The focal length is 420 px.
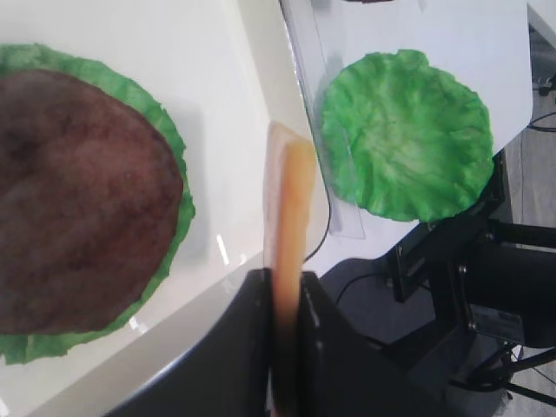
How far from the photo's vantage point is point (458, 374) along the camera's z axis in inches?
18.61

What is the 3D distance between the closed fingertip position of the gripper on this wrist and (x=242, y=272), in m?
0.140

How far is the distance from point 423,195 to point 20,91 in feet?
0.787

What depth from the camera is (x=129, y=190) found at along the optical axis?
16.4 cm

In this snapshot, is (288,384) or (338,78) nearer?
(288,384)

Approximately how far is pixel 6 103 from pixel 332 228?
21.7 cm

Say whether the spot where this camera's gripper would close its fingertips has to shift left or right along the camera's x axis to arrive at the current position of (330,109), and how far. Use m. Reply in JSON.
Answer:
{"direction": "right", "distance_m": 0.034}

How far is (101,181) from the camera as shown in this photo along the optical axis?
0.516ft

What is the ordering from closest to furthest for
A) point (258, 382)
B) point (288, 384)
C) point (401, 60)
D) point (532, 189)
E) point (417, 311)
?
point (258, 382) → point (288, 384) → point (401, 60) → point (417, 311) → point (532, 189)

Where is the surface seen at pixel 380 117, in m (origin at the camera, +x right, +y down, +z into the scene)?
(0.068, -0.048, 0.283)

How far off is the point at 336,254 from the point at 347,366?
25.4cm

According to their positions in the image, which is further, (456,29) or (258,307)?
(456,29)

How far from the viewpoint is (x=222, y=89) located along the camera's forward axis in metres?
0.241

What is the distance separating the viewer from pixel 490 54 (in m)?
0.479

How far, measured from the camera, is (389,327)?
1.635m

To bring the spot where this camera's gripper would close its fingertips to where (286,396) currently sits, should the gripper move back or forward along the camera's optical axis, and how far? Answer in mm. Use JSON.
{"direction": "back", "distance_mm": 24}

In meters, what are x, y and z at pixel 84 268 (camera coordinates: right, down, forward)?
(-0.070, 0.028, 0.154)

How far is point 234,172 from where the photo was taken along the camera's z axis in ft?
0.824

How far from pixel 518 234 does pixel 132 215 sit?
1.603 feet

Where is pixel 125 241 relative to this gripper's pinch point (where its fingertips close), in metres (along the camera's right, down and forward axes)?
(-0.060, -0.008, 0.043)

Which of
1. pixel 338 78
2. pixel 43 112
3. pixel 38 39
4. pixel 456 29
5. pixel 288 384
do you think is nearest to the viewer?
pixel 288 384

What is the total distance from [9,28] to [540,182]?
2824 mm

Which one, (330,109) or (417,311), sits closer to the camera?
(330,109)

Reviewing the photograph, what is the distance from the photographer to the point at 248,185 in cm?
25.9

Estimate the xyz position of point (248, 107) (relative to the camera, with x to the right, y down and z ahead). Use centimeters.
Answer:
(-1.9, -4.9, 25.4)

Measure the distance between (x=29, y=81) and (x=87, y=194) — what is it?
0.041 metres

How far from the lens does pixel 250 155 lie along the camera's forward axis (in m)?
0.259
